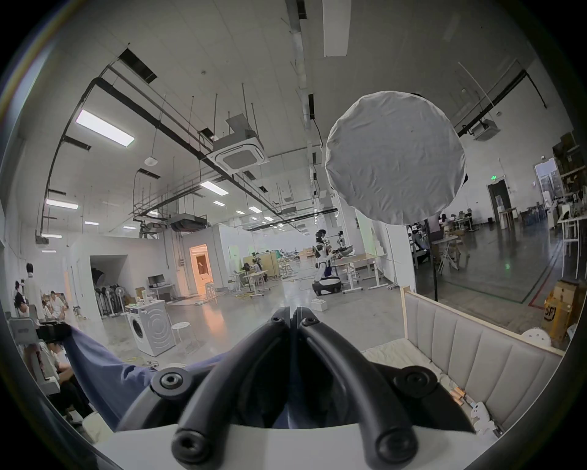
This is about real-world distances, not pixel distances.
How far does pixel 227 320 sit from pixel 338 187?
3.80 metres

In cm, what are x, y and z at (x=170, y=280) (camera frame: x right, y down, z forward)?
(-573.6, 210.5, 658.5)

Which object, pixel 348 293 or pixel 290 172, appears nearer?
pixel 348 293

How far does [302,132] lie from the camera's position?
547.0 centimetres

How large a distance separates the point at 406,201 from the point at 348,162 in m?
0.42

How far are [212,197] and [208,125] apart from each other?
4166mm

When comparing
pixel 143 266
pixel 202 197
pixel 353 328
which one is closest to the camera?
pixel 353 328

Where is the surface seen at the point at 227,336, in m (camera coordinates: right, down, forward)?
(-1.180, 1.811, 2.615)

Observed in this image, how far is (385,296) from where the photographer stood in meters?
2.90

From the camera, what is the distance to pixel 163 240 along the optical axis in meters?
6.79

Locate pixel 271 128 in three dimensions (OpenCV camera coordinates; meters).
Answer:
(-0.720, -3.473, 4.942)

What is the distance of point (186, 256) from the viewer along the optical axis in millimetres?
7027

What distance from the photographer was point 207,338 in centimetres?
252.4

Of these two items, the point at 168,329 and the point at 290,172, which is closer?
the point at 168,329

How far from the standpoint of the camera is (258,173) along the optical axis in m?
7.52

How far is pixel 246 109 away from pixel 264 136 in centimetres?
145.9

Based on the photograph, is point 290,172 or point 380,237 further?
point 290,172

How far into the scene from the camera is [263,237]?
7798 mm

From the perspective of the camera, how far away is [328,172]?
101.1cm

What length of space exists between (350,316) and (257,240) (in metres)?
6.00

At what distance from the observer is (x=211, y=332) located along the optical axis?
2.83 meters

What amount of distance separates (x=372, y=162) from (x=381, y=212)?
1.180ft

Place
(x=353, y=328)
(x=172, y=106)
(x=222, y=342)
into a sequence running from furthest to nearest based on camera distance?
(x=172, y=106) → (x=222, y=342) → (x=353, y=328)
